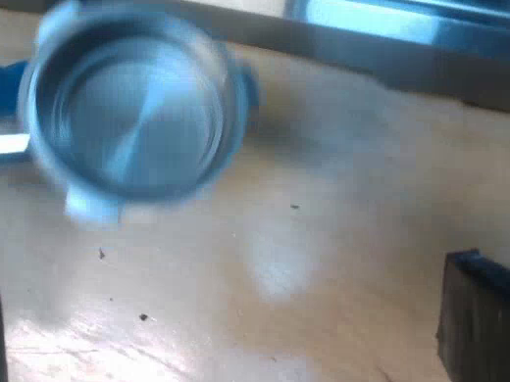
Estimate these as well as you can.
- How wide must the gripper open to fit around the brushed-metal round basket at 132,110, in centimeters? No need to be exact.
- For the brushed-metal round basket at 132,110, the width is 6 centimeters.
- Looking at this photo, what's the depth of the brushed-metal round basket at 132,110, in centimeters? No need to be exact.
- Relative to the camera, the brushed-metal round basket at 132,110 sits at a depth of 18 centimeters.
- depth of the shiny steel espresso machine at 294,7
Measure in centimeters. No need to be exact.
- Looking through the camera, the shiny steel espresso machine at 294,7 is about 25 centimeters away.
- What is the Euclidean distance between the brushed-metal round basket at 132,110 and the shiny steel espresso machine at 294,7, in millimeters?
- The distance separating the brushed-metal round basket at 132,110 and the shiny steel espresso machine at 294,7 is roughly 104 millimeters.
